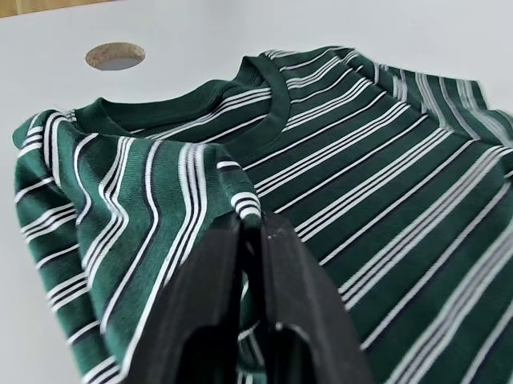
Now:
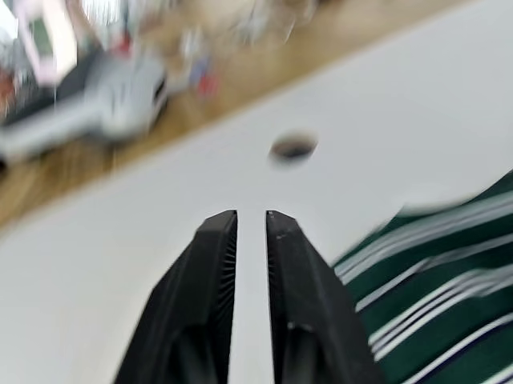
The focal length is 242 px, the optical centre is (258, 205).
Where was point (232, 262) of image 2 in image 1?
on the gripper
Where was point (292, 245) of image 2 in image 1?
on the gripper
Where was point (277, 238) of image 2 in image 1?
on the gripper
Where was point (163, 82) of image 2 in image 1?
out of view
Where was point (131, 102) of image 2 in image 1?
out of view
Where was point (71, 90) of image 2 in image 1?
out of view
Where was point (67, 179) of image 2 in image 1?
out of view
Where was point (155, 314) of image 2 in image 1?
on the gripper
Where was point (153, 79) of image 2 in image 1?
out of view
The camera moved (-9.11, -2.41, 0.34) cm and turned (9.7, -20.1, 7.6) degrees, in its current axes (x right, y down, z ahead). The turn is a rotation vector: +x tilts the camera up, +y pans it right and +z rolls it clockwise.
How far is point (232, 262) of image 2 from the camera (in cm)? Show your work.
In image 1: it moves with the camera, so can't triangulate
Estimated depth ≈ 7.0 cm
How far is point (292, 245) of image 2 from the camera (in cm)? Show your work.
In image 1: it moves with the camera, so can't triangulate
Estimated depth ≈ 7.1 cm
